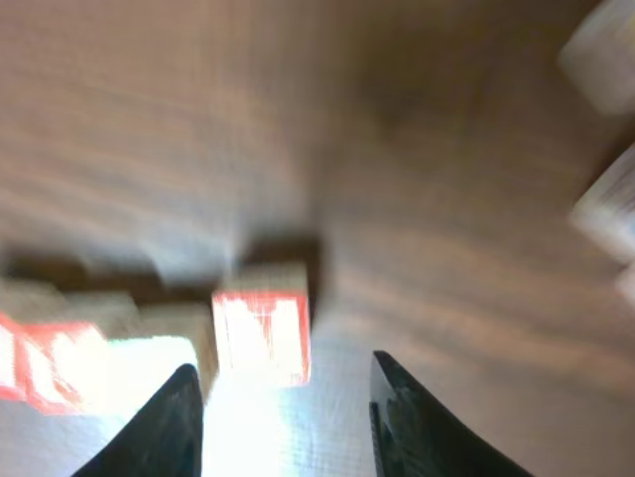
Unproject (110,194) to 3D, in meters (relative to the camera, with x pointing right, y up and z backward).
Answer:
(-0.078, 0.017, -0.153)

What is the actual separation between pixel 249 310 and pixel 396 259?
0.060 meters

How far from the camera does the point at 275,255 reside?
16.1cm

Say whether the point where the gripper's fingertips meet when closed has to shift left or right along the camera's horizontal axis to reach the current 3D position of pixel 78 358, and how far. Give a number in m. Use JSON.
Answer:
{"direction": "left", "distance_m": 0.069}

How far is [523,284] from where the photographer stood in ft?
0.548

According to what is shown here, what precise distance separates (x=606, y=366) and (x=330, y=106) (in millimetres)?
144

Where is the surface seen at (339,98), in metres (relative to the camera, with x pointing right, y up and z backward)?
(0.007, 0.049, -0.151)

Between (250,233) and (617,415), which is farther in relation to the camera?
(617,415)

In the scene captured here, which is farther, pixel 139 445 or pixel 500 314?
pixel 500 314

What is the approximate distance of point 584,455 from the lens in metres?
0.182

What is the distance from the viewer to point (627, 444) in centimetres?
18.2

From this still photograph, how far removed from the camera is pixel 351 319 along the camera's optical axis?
6.58 inches

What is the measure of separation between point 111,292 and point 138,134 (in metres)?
0.062

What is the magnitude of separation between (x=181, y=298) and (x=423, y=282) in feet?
0.303

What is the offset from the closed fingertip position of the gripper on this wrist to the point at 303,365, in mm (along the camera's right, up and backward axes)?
(5, -6, -45)

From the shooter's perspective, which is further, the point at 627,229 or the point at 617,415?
the point at 617,415

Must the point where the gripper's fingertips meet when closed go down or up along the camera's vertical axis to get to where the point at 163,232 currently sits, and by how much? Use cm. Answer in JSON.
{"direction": "up", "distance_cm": 3.7}

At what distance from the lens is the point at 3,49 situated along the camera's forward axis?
141mm

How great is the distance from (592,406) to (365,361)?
0.294ft

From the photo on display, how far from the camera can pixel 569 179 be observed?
0.160 meters

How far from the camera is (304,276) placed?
16.2 centimetres

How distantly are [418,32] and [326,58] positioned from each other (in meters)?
0.032

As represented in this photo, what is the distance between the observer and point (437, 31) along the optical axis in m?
0.148

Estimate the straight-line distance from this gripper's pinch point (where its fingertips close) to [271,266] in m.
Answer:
0.072

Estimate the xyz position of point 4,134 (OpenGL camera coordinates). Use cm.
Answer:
(-11.6, 3.9, -14.7)

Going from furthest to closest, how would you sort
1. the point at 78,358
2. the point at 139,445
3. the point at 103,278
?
the point at 103,278 → the point at 78,358 → the point at 139,445

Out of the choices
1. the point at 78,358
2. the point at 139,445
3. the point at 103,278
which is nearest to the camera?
the point at 139,445
